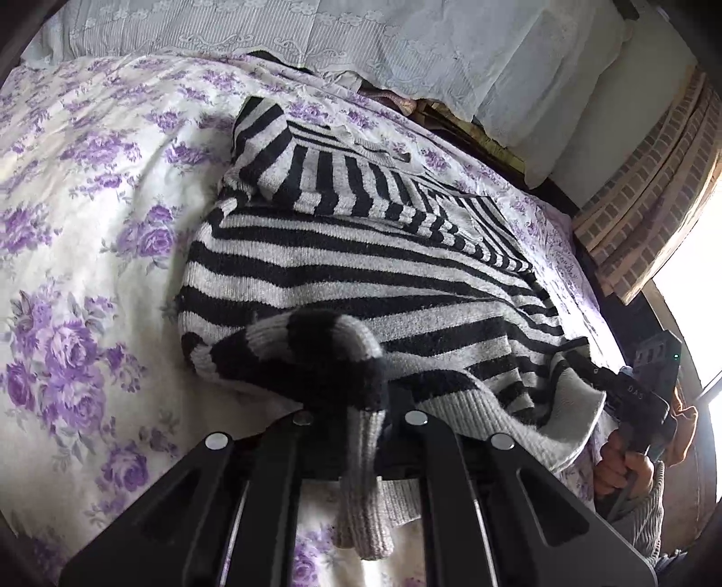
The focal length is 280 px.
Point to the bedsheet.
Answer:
(81,226)

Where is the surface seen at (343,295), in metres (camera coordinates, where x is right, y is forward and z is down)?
(-0.008, 0.153, -0.001)

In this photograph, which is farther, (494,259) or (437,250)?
(494,259)

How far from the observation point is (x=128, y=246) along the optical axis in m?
0.112

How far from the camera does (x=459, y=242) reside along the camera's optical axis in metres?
0.267

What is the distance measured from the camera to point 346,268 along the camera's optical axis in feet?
0.566

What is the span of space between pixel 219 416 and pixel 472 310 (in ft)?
0.518

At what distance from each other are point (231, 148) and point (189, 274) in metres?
0.161

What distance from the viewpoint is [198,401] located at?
0.094 metres

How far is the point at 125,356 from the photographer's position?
0.283ft

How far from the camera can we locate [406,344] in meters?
0.143

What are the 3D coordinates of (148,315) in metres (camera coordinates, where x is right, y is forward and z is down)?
(-0.097, 0.102, 0.008)

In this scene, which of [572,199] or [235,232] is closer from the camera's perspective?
[235,232]

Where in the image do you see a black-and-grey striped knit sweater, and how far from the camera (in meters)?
(361, 271), 0.175 meters

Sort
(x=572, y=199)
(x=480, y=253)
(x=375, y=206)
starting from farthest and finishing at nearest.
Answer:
(x=572, y=199) > (x=480, y=253) > (x=375, y=206)

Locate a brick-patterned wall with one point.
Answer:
(654, 190)

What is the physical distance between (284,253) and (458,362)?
0.122 metres

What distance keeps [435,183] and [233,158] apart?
31.1 cm

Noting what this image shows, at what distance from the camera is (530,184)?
2.621 feet

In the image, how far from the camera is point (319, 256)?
171mm
